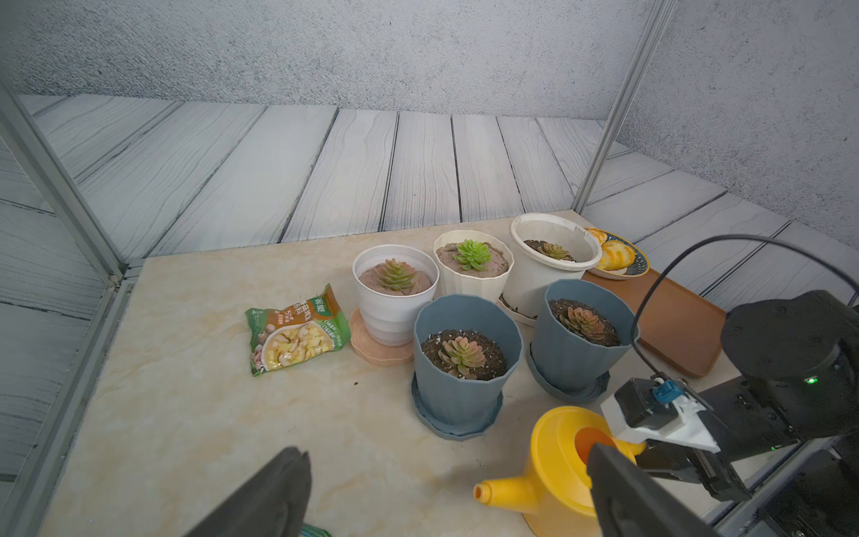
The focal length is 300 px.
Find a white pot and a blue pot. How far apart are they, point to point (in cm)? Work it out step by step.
White pot: pixel (389, 312), depth ≈ 42.4 cm
Blue pot: pixel (571, 360), depth ≈ 42.2 cm
Offset across the image ≈ 26.2 cm
Depth offset = 42.4 - 42.2 = 0.2 cm
Total distance = √(offset across the image² + depth offset²) = √(26.2² + 0.2²) = 26.2 cm
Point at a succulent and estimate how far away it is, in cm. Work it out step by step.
Location: (463, 356)
Opposite edges: (444, 350), (482, 364)
Apparent size = √((482 - 444)² + (364 - 350)²) = 40 px
True size ≈ 5.2 cm
Distance = focal length × true size / apparent size = 300 × 5.2 / 40 = 39.0 cm
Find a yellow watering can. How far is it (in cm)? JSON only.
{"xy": [550, 493], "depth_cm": 26.8}
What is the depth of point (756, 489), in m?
0.400
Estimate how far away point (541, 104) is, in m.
0.760
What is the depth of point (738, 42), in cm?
62.2
